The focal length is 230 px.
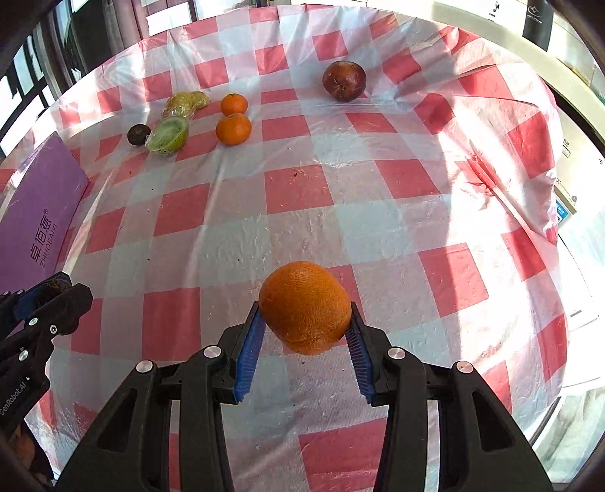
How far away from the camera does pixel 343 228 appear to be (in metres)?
0.18

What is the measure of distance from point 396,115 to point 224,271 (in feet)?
1.00

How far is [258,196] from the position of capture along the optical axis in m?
0.20

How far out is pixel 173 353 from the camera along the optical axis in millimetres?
136

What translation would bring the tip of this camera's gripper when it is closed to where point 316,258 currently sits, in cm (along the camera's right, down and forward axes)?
(0.8, -3.1, 4.0)

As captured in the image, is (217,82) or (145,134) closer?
(145,134)

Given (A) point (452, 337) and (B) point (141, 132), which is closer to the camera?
(A) point (452, 337)

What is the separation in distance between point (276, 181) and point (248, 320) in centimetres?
14.7

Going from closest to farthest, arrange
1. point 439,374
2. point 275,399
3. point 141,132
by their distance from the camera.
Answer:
point 439,374, point 275,399, point 141,132

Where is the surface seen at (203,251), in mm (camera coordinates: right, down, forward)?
(-81, 0, 176)

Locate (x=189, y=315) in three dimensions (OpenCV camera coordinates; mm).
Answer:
(-83, 47, 150)

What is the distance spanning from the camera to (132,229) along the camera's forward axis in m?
0.19

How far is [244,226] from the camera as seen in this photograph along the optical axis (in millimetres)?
186

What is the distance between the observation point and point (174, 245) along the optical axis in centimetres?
17.9

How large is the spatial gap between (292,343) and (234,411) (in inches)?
3.07

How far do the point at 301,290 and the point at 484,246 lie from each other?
0.19 meters

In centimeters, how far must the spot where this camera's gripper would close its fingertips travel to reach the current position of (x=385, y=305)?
5.9

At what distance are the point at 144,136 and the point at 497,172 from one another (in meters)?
0.48

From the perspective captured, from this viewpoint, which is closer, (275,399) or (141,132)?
(275,399)

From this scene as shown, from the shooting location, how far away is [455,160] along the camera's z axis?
9.02 inches

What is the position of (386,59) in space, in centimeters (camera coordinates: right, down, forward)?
(12.8, -29.5, 25.2)

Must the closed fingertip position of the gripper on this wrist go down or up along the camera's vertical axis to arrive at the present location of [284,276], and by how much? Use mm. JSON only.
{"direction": "up", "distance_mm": 26}

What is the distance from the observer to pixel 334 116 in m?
0.27

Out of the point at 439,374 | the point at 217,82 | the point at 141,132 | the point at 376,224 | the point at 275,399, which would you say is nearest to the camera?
the point at 439,374

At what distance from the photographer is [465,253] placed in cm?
16.8

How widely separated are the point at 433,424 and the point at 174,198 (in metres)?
0.29

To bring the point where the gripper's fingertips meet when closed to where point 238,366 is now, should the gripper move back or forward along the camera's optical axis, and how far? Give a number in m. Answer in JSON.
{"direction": "back", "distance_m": 0.056}
